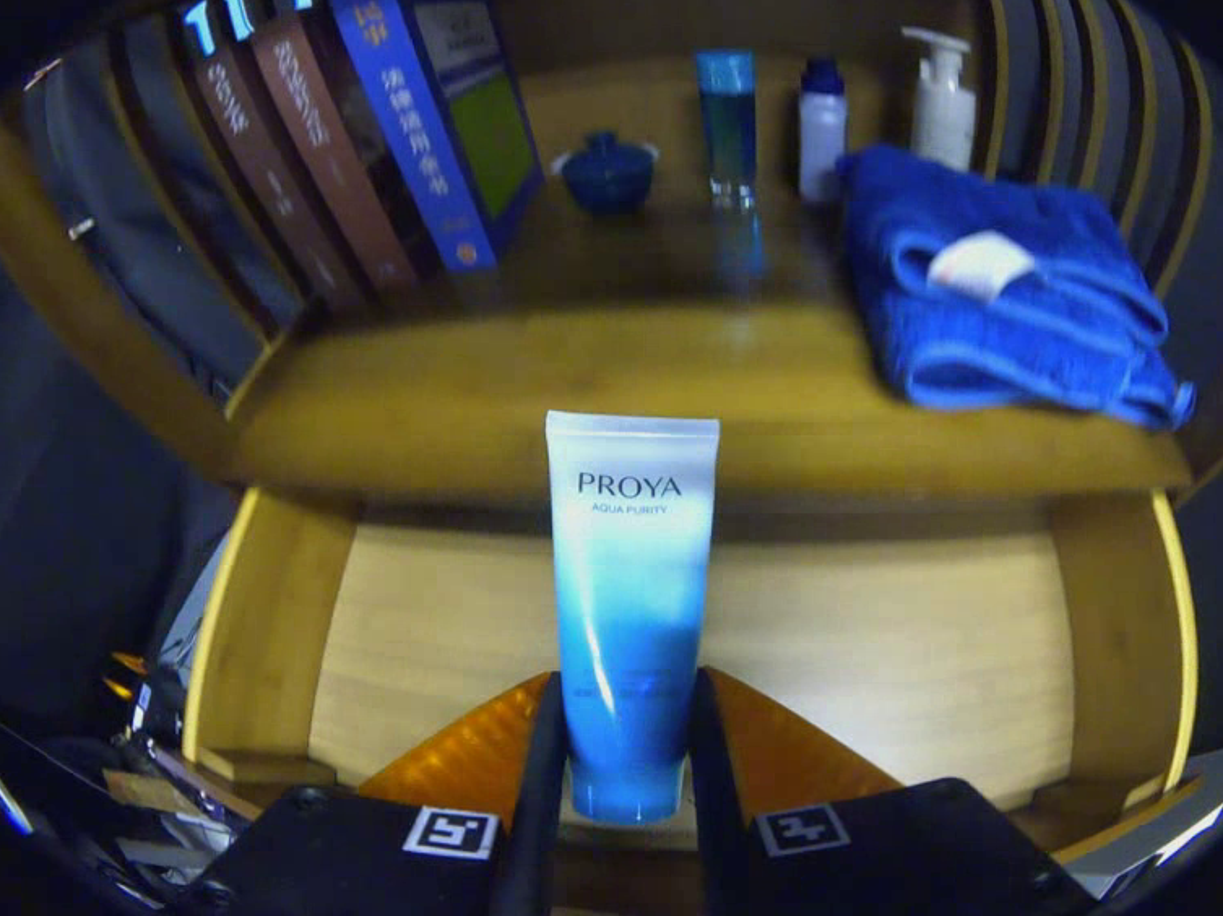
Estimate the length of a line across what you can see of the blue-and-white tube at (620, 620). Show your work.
True size ≈ 3.6 cm
Endpoints: (557, 617), (701, 624)
Apparent size = √((701 − 557)² + (624 − 617)²) = 144 px
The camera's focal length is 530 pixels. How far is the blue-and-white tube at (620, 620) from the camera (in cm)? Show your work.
Distance = focal length × true size / apparent size = 530 × 3.6 / 144 = 13.2 cm
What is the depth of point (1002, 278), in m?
0.151
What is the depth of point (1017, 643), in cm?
23.8
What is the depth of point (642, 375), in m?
0.238
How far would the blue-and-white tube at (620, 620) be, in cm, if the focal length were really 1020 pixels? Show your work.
Distance = focal length × true size / apparent size = 1020 × 3.6 / 144 = 25.5 cm
